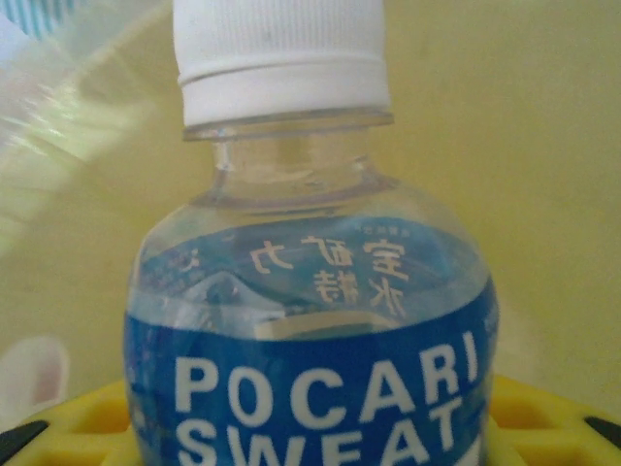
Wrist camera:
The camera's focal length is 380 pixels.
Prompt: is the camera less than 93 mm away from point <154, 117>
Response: No.

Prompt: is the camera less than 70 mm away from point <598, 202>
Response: No.

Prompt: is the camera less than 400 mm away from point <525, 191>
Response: Yes.

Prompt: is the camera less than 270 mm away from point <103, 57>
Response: Yes.

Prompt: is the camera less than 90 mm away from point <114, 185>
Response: No.

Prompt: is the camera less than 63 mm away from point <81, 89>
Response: No.

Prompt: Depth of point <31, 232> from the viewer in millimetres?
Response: 135 mm.

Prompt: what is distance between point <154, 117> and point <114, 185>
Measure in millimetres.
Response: 32 mm.

